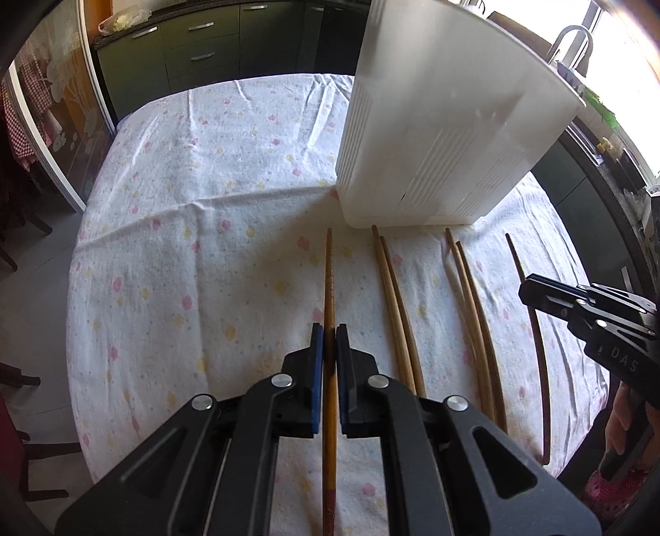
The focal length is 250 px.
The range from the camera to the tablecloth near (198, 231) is 16.5 centimetres.
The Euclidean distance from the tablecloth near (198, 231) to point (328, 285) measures 10.3 centimetres.
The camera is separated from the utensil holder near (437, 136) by 10.6 centimetres.
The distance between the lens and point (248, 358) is 13.6 centimetres.
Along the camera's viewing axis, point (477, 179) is 14.1 centimetres out.
